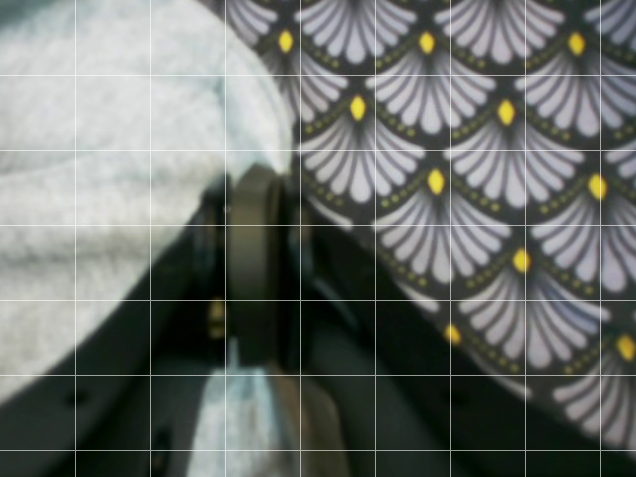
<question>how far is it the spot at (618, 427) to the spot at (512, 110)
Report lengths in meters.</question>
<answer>approximately 0.078 meters</answer>
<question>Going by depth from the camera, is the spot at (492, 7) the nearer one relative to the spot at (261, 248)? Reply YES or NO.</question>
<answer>NO</answer>
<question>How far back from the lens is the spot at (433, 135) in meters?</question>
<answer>approximately 0.120 meters</answer>
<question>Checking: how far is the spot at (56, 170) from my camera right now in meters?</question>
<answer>approximately 0.107 meters</answer>
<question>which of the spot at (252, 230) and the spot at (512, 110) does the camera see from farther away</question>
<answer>the spot at (512, 110)</answer>
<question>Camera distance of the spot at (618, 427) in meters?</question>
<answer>approximately 0.110 meters</answer>
